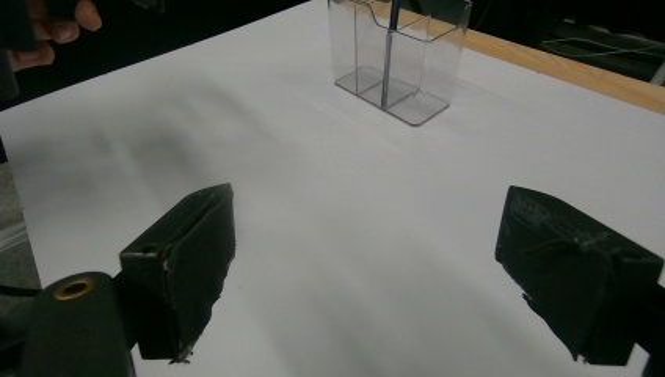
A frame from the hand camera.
From the surface at <350, 325> to the surface at <370, 140> it is 17.6 centimeters.
The front-to-back separation from the surface at <91, 19> back to the surface at <204, 101> is 15.4 centimeters.
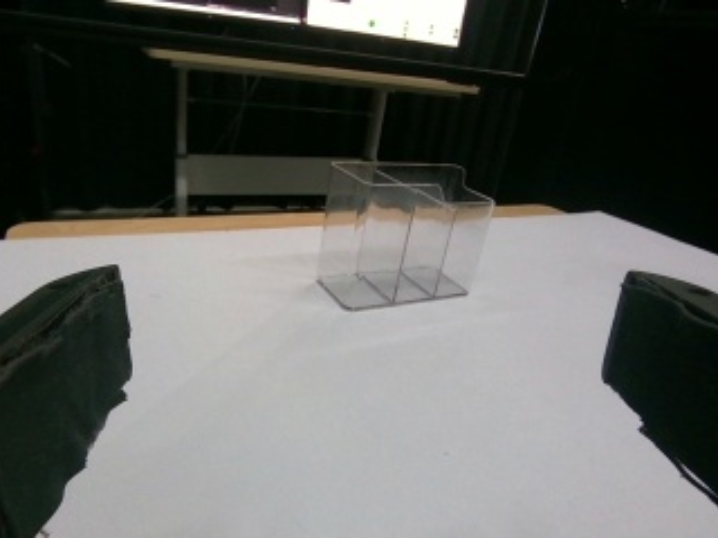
From the surface at <483, 75> to the surface at <597, 395> it is 127.5 centimeters.
The front-to-back separation from the surface at <400, 406> back to the surface at <131, 122> is 168.7 centimeters.
